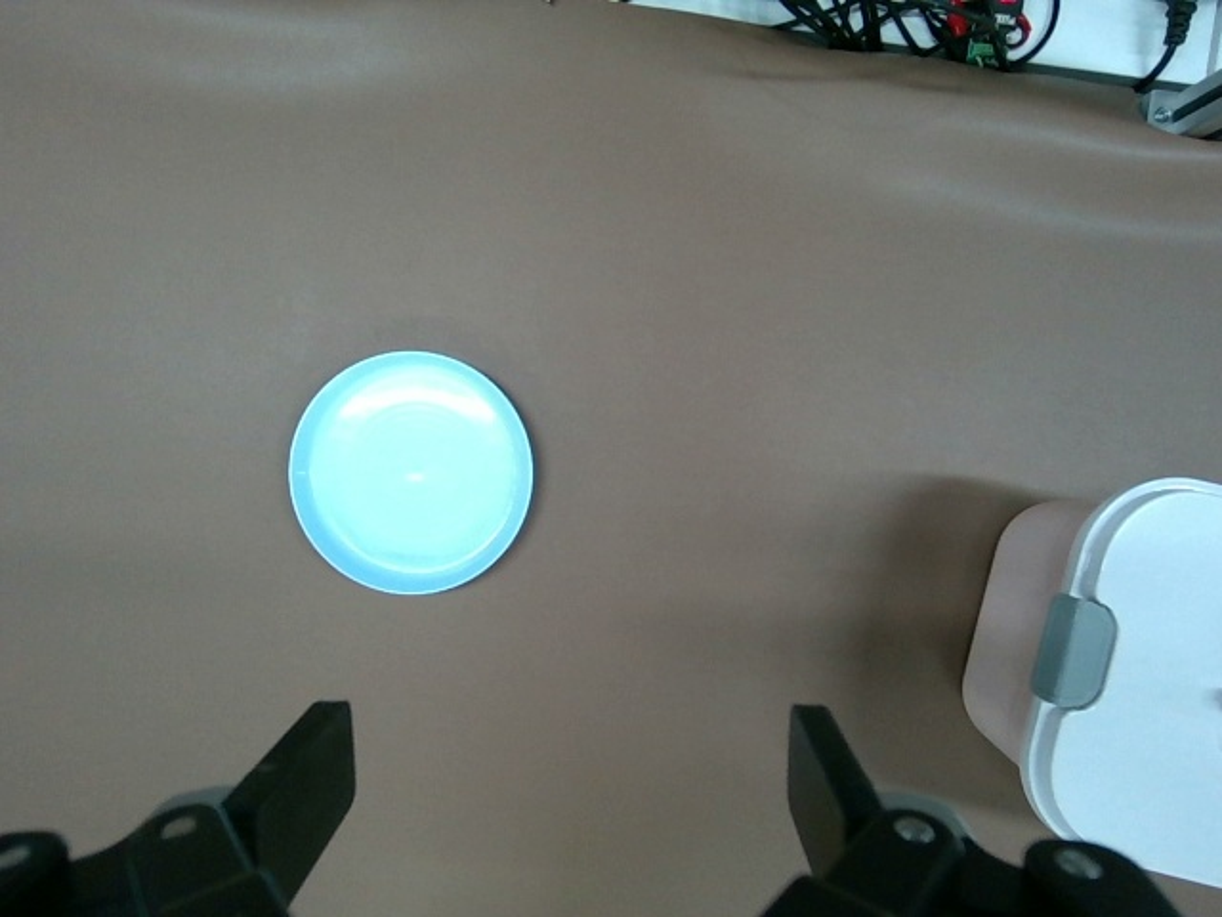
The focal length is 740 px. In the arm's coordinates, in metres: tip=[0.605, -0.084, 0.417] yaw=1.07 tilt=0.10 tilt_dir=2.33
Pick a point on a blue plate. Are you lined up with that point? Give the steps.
Blue plate: pixel (409, 459)
Where the gripper would land: (589, 551)
Offset right in the picture: about -0.138 m
Offset up in the picture: about 0.075 m
Picture right, in the arm's axes = (cos(yaw), sin(yaw)) = (cos(1.07), sin(1.07)) = (0.480, 0.877)
Picture up, in the arm's axes = (-sin(yaw), cos(yaw)) = (-0.877, 0.480)
Move = offset right * picture right + offset up * picture up = -0.138 * (0.480, 0.877) + 0.075 * (-0.877, 0.480) = (-0.132, -0.085) m
Goal = tip + move = (0.605, -0.084) + (-0.132, -0.085) = (0.473, -0.169) m
Distance to move = sqrt((-0.132)^2 + (-0.085)^2) = 0.157 m
Lined up (within 0.02 m)? 0.157 >= 0.02, so no
